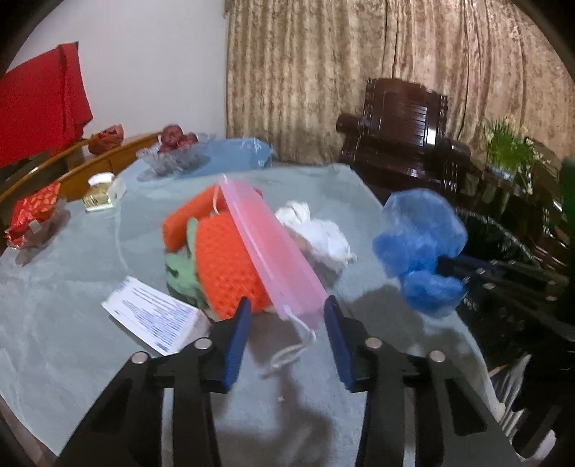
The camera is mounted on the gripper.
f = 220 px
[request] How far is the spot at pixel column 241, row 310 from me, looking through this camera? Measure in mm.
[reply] 105 mm from the camera.
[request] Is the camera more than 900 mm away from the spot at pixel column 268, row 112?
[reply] yes
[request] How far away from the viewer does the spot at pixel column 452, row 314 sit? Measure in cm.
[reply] Maybe 19.3 cm.
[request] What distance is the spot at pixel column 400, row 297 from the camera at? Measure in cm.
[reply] 23.1 cm, roughly.
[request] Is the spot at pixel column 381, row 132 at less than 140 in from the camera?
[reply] yes
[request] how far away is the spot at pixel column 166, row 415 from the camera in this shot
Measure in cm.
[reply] Looks like 12.3 cm.
